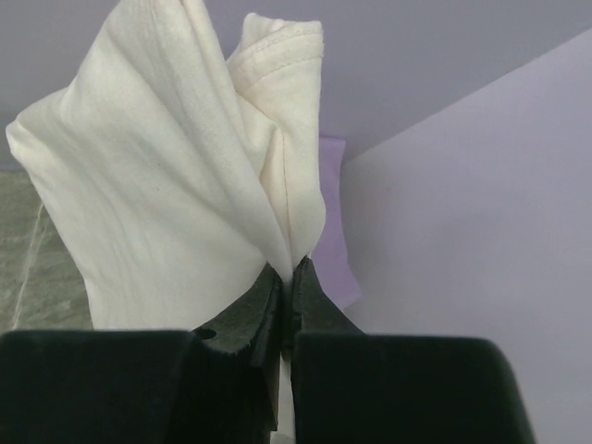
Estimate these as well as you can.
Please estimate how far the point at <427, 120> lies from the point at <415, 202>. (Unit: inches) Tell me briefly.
distance from the point at <427, 120> to the point at <415, 202> is roughly 3.8 in

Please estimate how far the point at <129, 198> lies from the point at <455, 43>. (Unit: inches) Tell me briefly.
distance from the point at <129, 198> to the point at <455, 43> is roughly 10.2 in

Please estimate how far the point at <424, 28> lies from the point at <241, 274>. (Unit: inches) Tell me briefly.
distance from the point at <424, 28> to the point at <241, 274> is roughly 8.4 in

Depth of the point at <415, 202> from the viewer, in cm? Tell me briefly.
The point at <415, 202> has a depth from the camera of 43.9 cm.

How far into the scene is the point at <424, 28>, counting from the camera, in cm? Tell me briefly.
The distance from the camera to the point at <424, 28> is 25.0 cm.

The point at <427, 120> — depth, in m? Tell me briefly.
Seen from the camera, the point at <427, 120> lies at a depth of 0.418 m.

